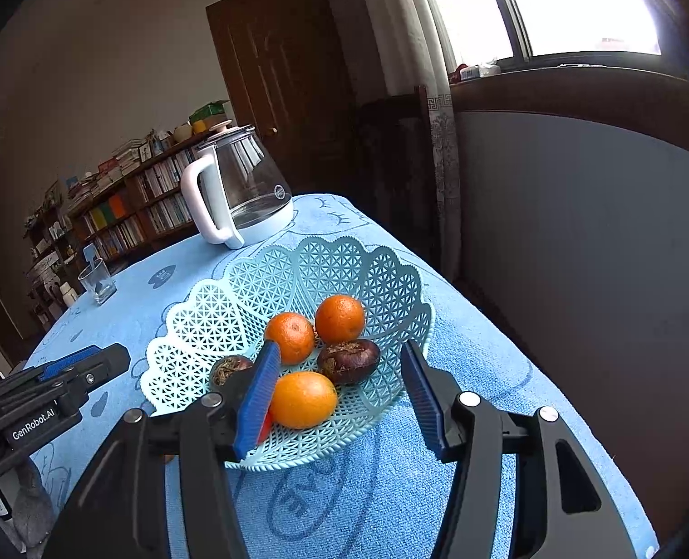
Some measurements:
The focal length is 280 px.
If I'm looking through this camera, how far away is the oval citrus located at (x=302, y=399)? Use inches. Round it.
~6 in
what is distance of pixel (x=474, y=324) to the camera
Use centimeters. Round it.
~20 cm
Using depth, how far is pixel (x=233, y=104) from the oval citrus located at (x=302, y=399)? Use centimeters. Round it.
~195 cm
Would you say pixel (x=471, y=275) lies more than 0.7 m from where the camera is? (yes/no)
yes
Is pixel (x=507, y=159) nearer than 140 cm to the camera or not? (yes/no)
yes
